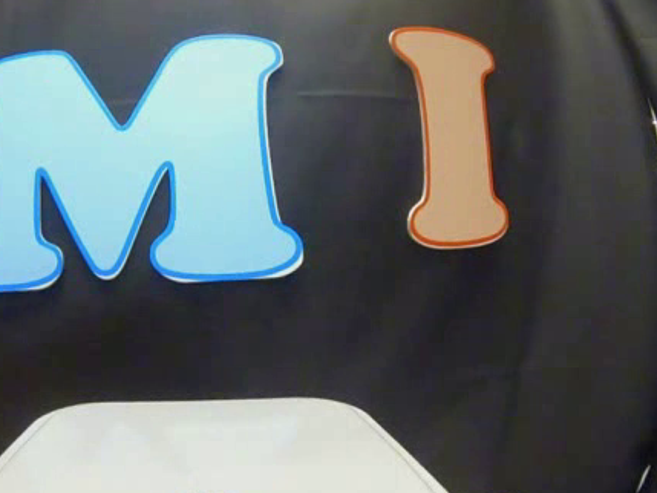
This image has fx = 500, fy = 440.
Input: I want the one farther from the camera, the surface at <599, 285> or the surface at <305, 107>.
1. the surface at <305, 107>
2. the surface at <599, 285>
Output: 2.
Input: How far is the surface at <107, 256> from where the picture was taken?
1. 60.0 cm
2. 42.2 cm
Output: 2.
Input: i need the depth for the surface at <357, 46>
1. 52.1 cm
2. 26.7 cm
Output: 1.
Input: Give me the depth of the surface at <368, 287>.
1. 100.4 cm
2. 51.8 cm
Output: 2.
